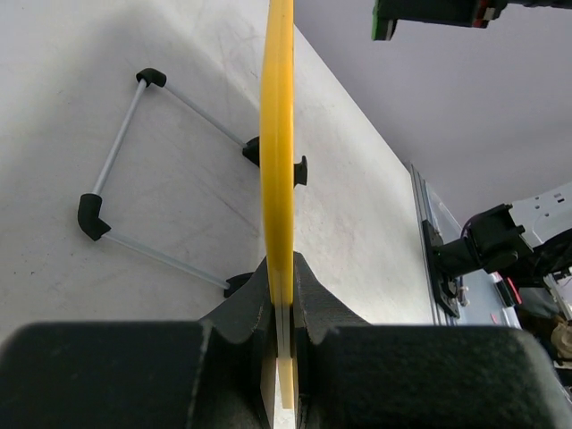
For the spot at <105, 25> and the spot at <541, 97>, which is farther from the camera?
Answer: spot at <541, 97>
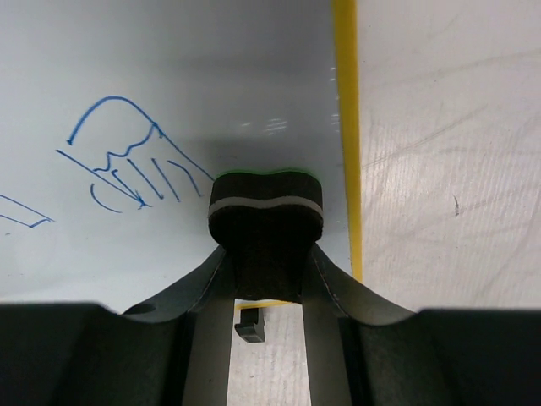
For the spot at <323, 152> and the spot at <380, 260>, which is farther from the camera?
Answer: spot at <380, 260>
